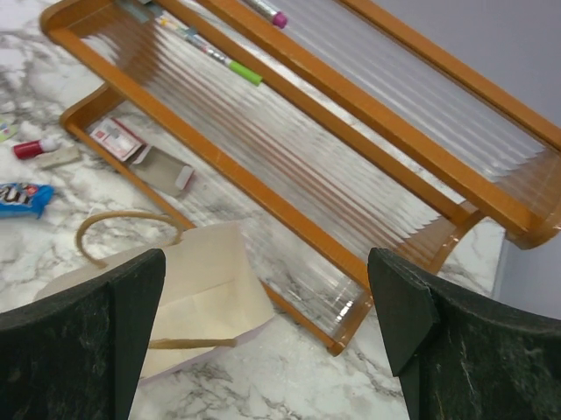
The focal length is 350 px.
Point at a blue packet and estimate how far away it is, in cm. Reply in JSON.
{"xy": [22, 199], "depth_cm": 42.5}
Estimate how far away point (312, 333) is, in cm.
45.2
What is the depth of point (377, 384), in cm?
44.1
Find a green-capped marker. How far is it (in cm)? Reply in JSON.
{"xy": [237, 67], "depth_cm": 39.5}
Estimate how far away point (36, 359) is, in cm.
6.9
